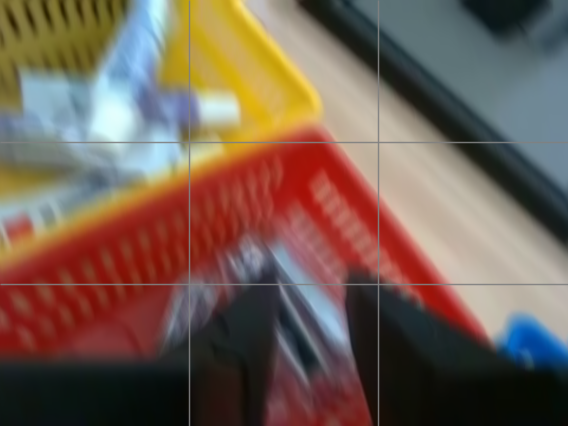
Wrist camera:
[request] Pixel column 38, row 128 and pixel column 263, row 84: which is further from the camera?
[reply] Pixel column 263, row 84
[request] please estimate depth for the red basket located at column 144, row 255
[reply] 14.8 cm
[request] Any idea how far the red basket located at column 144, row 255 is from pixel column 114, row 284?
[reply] 1.7 cm
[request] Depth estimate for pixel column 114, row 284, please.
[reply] 14.9 cm
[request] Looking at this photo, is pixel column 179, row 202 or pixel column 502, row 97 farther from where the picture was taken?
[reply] Pixel column 502, row 97
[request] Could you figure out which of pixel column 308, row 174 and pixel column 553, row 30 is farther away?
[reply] Pixel column 553, row 30
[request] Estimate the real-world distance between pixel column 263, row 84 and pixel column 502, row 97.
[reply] 192.8 cm
